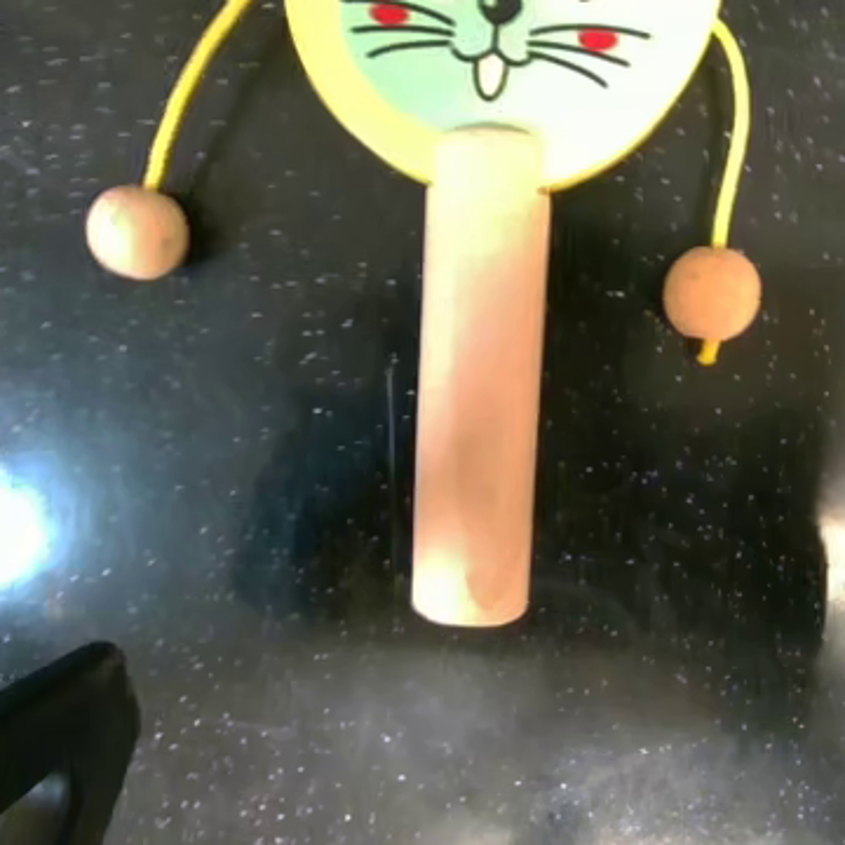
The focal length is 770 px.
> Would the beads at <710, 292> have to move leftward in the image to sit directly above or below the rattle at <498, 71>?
yes
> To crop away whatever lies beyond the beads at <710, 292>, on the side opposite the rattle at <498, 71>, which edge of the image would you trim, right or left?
right
